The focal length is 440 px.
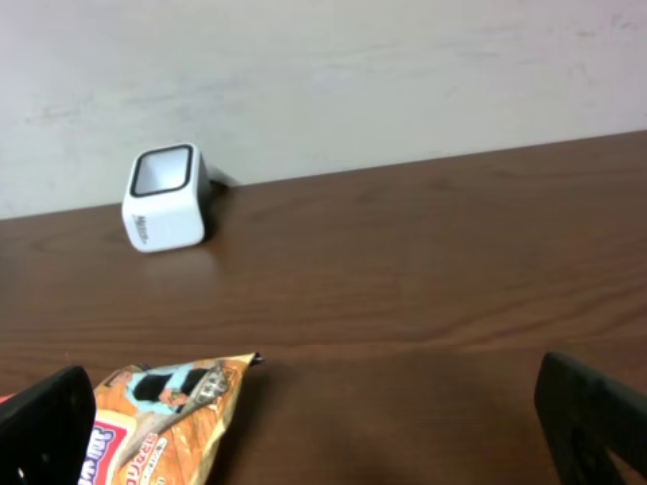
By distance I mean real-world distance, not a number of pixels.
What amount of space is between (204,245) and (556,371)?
44.0cm

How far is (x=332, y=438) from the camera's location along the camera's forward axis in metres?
0.266

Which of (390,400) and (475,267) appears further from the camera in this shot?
(475,267)

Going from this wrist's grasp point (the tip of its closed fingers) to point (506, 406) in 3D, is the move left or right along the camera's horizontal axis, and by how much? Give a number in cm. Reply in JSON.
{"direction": "right", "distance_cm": 11.3}

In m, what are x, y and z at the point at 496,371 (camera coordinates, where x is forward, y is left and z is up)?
(0.288, -0.112, -0.084)

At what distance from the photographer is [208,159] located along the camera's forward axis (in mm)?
601

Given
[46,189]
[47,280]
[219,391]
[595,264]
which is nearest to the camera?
[219,391]

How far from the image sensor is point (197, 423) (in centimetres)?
23.5

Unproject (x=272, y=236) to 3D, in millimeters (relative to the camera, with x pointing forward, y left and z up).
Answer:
(483, 56, 7)

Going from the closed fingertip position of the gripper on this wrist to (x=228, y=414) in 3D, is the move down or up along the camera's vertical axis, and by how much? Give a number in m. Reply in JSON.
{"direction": "down", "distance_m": 0.063}

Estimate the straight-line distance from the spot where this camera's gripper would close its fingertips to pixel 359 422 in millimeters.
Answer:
195

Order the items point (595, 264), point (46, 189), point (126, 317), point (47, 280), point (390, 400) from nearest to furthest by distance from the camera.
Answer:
point (390, 400)
point (595, 264)
point (126, 317)
point (47, 280)
point (46, 189)

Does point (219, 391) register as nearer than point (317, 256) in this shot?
Yes

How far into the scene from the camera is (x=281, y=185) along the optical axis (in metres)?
0.597

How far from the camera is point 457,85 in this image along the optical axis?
0.539 meters

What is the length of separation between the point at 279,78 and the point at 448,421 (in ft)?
1.428

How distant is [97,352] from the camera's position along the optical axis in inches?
14.42

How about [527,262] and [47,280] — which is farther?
[47,280]

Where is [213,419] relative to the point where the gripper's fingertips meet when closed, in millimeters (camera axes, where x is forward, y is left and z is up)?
(144, 57, -63)

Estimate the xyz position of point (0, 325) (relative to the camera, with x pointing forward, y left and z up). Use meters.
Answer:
(0.423, 0.324, -0.083)

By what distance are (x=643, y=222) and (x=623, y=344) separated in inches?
6.44

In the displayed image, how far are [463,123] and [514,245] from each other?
225 mm

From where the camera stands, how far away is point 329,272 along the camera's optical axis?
0.410m

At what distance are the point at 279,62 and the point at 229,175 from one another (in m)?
0.170

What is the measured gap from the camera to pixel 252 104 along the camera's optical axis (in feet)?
1.830

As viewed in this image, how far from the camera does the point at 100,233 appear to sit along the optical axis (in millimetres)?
562
